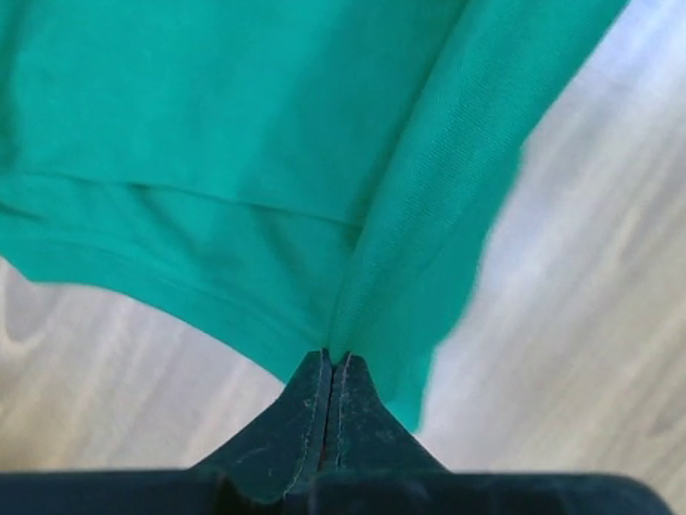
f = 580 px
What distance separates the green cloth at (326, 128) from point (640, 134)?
12.4 centimeters
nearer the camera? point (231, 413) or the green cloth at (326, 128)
the green cloth at (326, 128)
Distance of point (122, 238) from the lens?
23.9 centimeters
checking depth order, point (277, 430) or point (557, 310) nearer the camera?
point (277, 430)
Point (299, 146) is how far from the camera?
23.1 centimeters
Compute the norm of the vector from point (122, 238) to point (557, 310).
18.6 centimeters
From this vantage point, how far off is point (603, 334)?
25.4 centimeters
